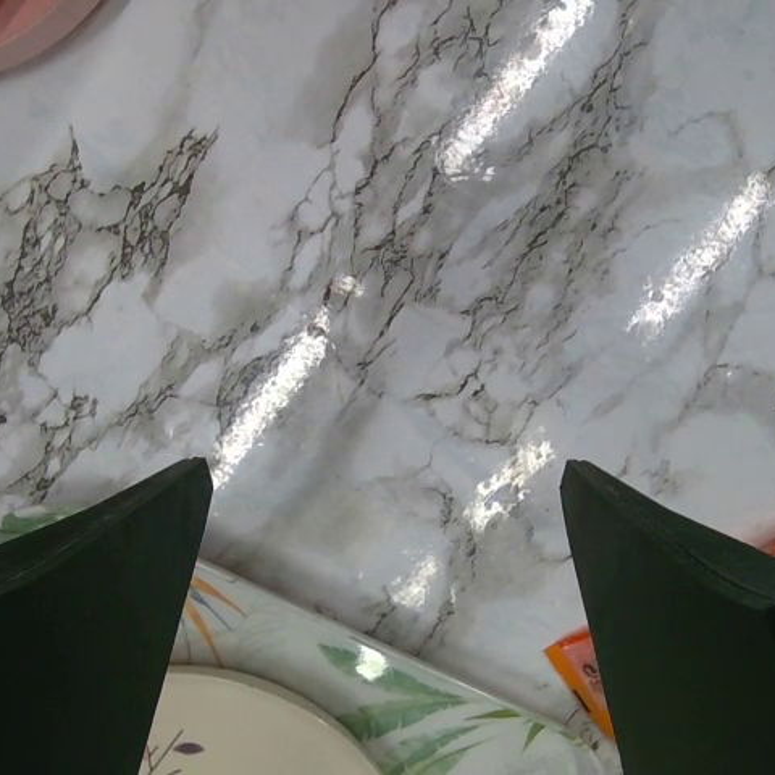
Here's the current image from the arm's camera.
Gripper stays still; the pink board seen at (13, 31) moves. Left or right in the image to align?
right
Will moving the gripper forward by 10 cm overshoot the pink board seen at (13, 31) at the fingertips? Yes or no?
No.
